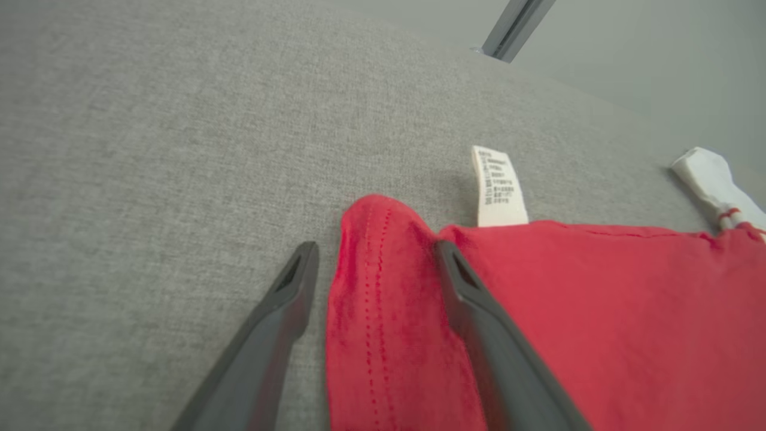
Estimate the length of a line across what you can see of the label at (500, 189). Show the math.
Physical size ≈ 3.4 cm
Edge pixels: (497, 151), (503, 225)
Size in the image = √((503 - 497)² + (225 - 151)²) = 74 px
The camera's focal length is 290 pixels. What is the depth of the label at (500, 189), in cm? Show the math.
Distance from the camera = focal length × physical size / size in the image = 290 × 3.4 / 74 = 13.3 cm
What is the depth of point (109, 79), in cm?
11.1
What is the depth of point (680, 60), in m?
0.517
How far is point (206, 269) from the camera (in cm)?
8.7
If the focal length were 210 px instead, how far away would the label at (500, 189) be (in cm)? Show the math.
Distance from the camera = focal length × physical size / size in the image = 210 × 3.4 / 74 = 9.6 cm
